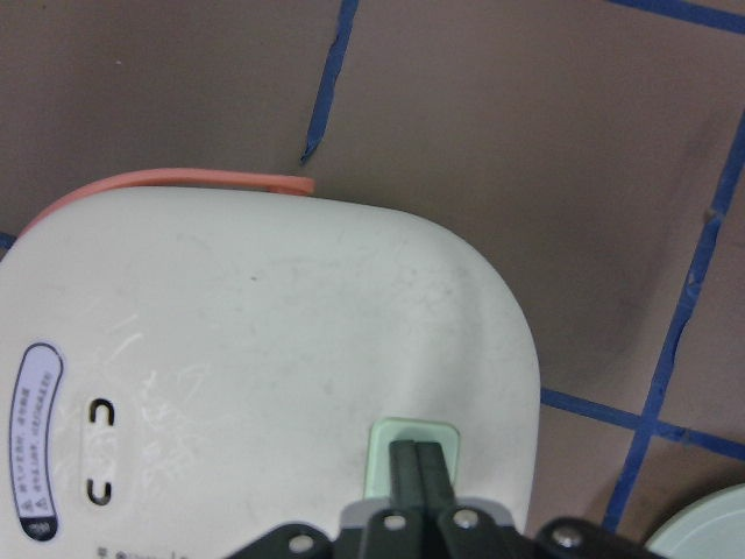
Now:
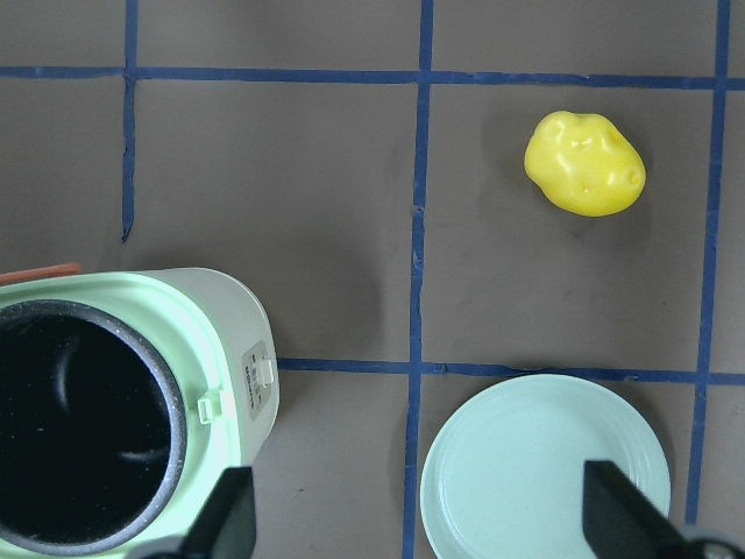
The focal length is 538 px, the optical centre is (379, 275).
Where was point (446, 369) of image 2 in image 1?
[688, 437]
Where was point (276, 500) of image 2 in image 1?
hidden
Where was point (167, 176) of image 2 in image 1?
[381, 89]
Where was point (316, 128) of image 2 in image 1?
[604, 70]
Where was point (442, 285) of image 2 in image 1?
[717, 326]
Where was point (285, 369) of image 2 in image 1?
hidden
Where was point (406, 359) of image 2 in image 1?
[638, 411]
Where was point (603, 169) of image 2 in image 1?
out of view
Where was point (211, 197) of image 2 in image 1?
[434, 131]
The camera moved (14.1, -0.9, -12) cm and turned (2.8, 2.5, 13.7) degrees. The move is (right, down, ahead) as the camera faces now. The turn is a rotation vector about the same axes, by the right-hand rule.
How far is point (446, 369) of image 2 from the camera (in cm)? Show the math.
In image 1: (688, 437)
Lens distortion: small
With the camera's turn undone = (688, 437) rotated by (-2.8, -2.5, -13.7) degrees = (693, 387)
Shift in x = 693 - 446 = 247 px
Pixels from centre = 693 - 379 = 314 px
Depth = (focal length * move right - pixels from centre * move ahead) / shift = (538 * 14.1 - 314 * (-12)) / 247 = (7585.8 - (-3768)) / 247 = 11353.8 / 247 = 46.0 cm
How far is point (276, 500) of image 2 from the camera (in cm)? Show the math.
In image 1: hidden, so can't triangulate
Estimated depth ≈ 46.8 cm
